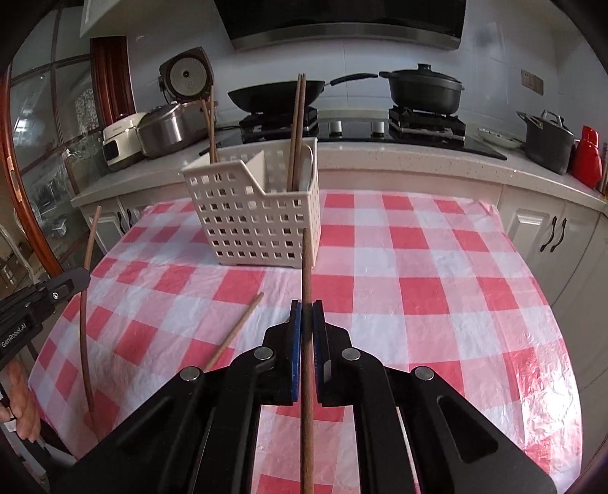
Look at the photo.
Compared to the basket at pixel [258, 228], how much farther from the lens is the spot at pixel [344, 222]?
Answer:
4.4 inches
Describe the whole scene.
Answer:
A gripper holds a thin wooden stick over a table covered with a red and white checkered cloth, where a light-colored perforated holder has more sticks standing in it. Other sticks lie on the cloth, and part of another gripper and a hand are visible at the left. Behind the table is a counter with a gas stove, a black pan, a black pot and other kitchen items.
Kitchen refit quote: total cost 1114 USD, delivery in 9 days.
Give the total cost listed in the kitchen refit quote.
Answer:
The total cost is 1114 USD.
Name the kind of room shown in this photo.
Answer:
A kitchen
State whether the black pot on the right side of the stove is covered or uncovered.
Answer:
Covered with a lid
